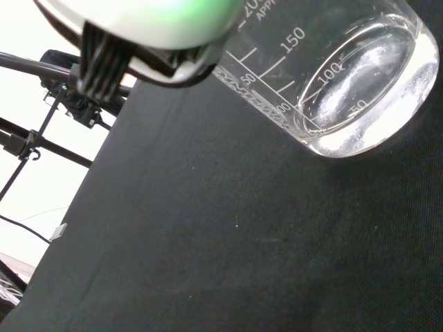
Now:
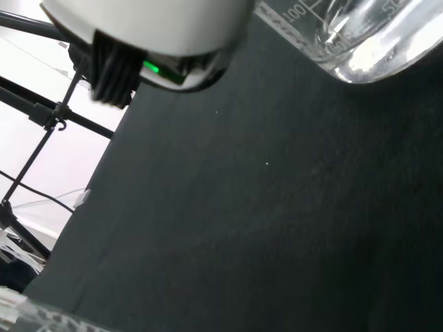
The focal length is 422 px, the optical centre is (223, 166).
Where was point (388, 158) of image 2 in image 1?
[327, 237]
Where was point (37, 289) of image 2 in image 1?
[14, 323]
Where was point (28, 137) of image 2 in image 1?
out of view
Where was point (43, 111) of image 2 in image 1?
[18, 141]
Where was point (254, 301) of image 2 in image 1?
out of view
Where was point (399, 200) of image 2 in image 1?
[333, 274]
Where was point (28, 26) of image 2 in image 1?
[6, 61]
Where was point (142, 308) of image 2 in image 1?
out of view
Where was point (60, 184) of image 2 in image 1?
[27, 206]
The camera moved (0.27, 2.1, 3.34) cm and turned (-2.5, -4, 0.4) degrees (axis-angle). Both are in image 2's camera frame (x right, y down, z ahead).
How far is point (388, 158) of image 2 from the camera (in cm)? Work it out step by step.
Match in image 1: (327, 237)
Lens distortion: small
Corrected for the turn = (327, 237) rotated by (2.5, 4, -0.4) degrees = (359, 219)
Shift in y = 219 - 158 = 61 px
Pixels from centre = 219 - 166 = 53 px
Depth = (focal length × move down - pixels from centre × move ahead) / shift = (422 × 2.1 - 53 × 3.34) / 61 = (886.2 - 177.02) / 61 = 709.18 / 61 = 11.6 cm
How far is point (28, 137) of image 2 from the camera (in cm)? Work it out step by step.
Match in image 1: out of view, so can't triangulate
Depth by eye ≈ 228.9 cm
